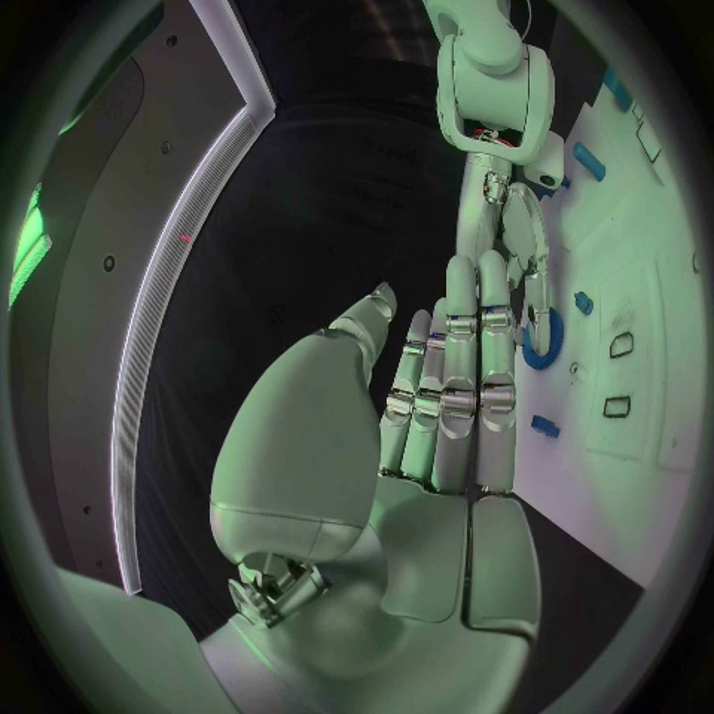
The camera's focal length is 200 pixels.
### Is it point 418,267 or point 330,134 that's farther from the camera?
Point 330,134 is the more distant one.

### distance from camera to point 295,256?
Around 27.9 inches.

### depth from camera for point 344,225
27.5 inches or so.

